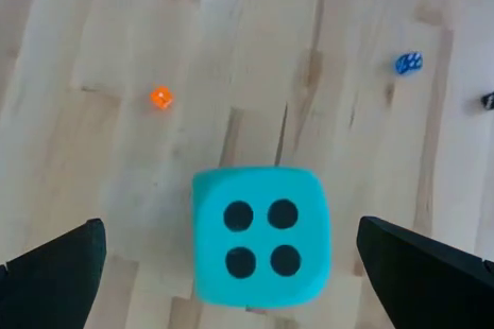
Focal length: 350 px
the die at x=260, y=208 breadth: 3.0 inches.
